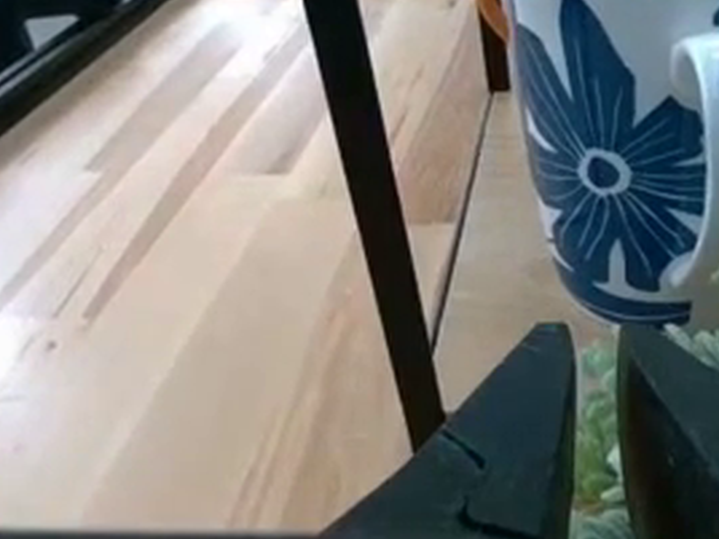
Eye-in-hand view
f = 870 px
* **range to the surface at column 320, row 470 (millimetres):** 283
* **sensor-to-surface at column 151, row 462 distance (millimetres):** 301
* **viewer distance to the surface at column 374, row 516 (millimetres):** 64
